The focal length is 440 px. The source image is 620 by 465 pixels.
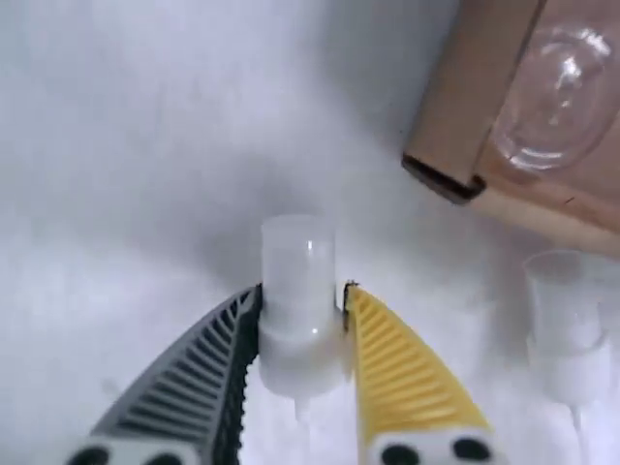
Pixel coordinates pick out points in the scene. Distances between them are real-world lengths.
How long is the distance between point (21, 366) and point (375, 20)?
15.0cm

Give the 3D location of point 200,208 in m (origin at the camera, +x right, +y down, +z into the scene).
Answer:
(-0.033, -0.008, 0.128)

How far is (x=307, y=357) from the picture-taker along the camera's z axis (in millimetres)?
112

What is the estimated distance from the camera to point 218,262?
0.437ft

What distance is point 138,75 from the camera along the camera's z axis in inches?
4.64

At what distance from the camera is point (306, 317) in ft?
0.364

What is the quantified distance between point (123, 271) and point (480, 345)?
4.54 inches

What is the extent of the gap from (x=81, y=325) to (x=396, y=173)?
108 millimetres

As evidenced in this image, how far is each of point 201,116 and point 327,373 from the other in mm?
77

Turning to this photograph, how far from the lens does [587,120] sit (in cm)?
12.2

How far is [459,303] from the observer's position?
0.457ft

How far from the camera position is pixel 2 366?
141 millimetres

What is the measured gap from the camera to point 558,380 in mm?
126

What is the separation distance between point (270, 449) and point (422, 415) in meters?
0.088

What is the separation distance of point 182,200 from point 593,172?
120 mm

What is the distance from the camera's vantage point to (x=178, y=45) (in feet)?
0.381

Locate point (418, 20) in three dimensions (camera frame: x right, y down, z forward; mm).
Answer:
(29, -57, 116)

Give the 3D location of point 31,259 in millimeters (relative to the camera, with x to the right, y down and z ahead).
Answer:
(-83, 7, 131)
